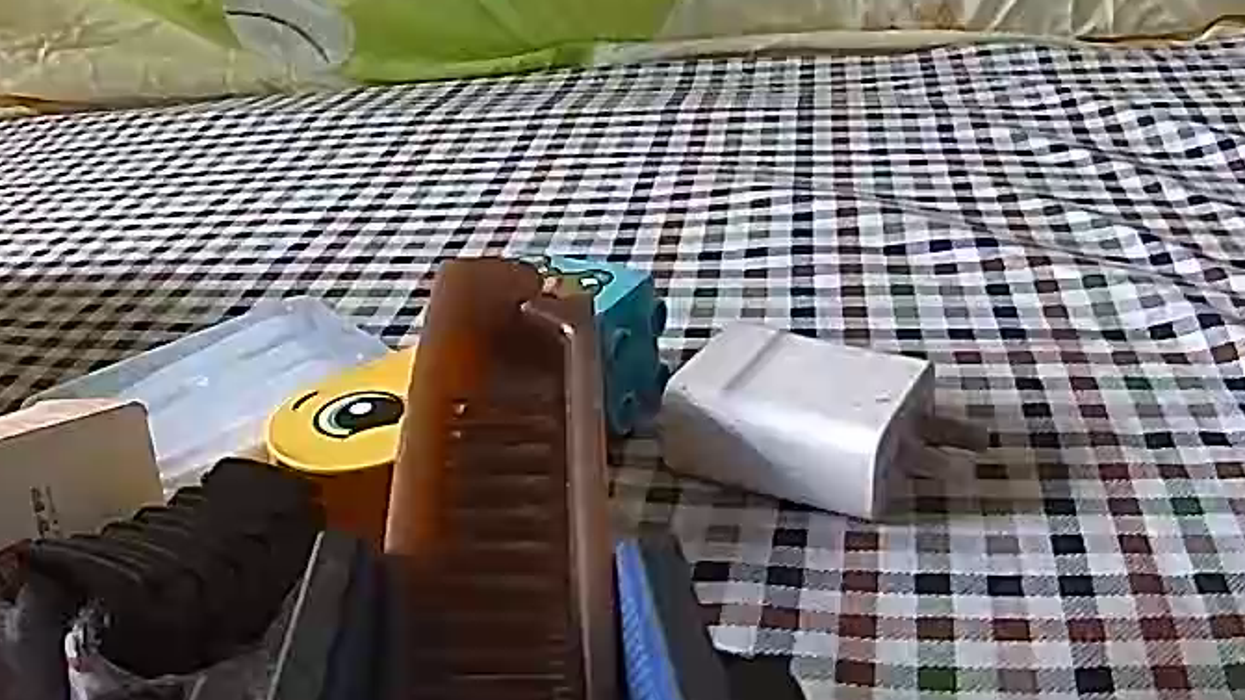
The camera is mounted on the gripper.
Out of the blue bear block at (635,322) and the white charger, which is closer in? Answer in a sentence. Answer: When the blue bear block at (635,322) and the white charger are compared by distance to the camera, the closer is the white charger.
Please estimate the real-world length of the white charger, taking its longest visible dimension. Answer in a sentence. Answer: Measured end to end, the white charger is approximately 4.9 centimeters.
